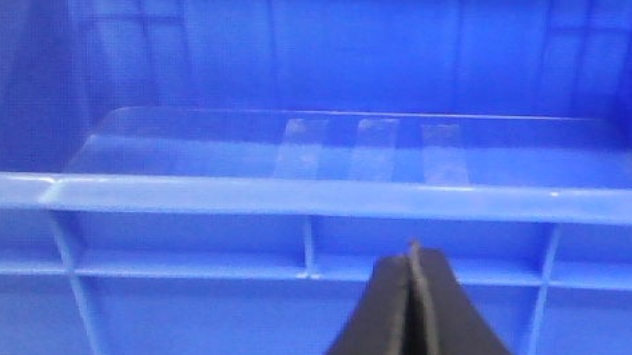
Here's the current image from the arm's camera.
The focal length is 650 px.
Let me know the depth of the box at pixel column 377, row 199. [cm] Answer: Maybe 16.7 centimeters.
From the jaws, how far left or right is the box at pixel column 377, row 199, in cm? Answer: For the box at pixel column 377, row 199: 0.8 centimeters to the left.
